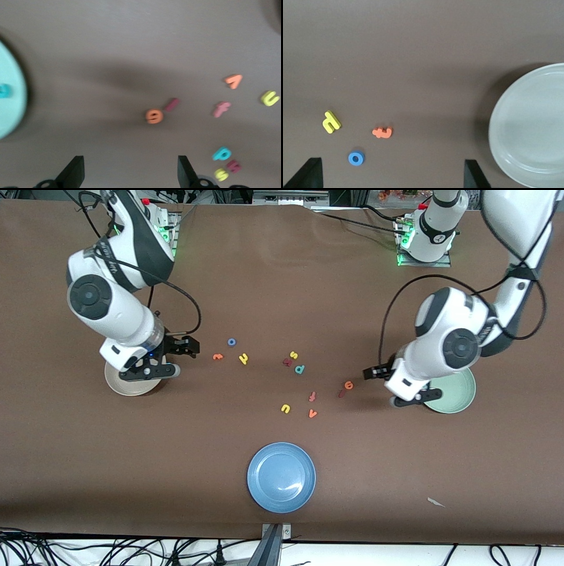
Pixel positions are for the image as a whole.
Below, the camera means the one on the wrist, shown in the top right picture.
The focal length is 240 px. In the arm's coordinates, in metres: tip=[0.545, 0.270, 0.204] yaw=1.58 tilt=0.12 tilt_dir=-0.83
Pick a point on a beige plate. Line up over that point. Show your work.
Beige plate: pixel (559, 132)
Going straight down, the gripper lands at: (415, 87)
Gap right in the picture ≈ 0.219 m
Gap up in the picture ≈ -0.067 m
Picture right, in the arm's axes = (cos(yaw), sin(yaw)) = (cos(1.58), sin(1.58)) = (-0.009, 1.000)
Picture up, in the arm's axes = (-sin(yaw), cos(yaw)) = (-1.000, -0.009)
Move = gap right × picture right + gap up × picture up = 0.219 × (-0.009, 1.000) + (-0.067) × (-1.000, -0.009) = (0.065, 0.220) m
Target = tip + move = (0.545, 0.270) + (0.065, 0.220) = (0.610, 0.490) m
Length of the move = √(0.065² + 0.220²) = 0.229 m
Lined up already (within 0.02 m)? 0.229 ≥ 0.02, so no
